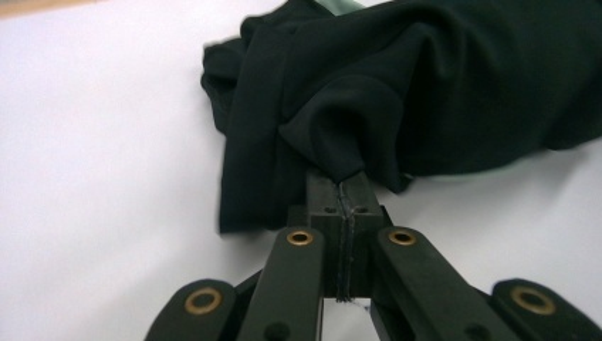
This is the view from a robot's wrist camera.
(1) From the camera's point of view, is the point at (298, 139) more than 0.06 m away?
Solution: Yes
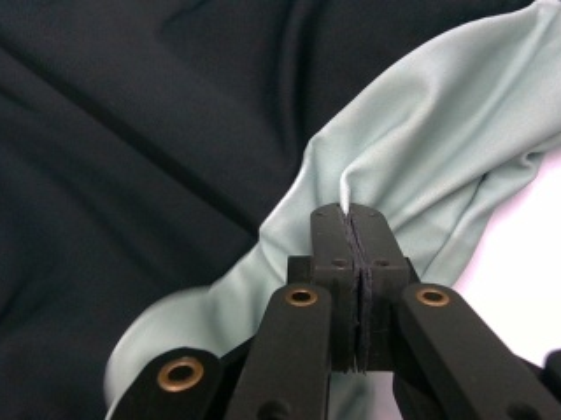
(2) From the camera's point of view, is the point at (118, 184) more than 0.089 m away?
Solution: Yes
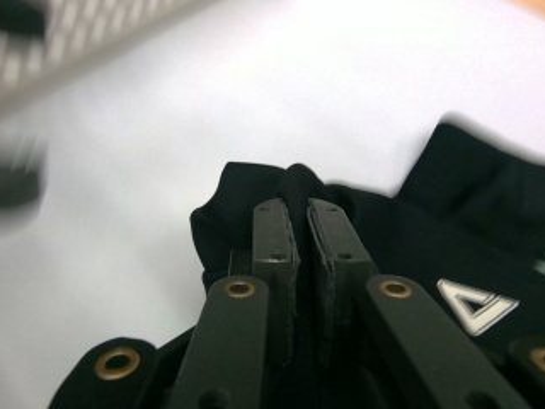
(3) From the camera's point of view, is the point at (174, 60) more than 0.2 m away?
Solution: Yes
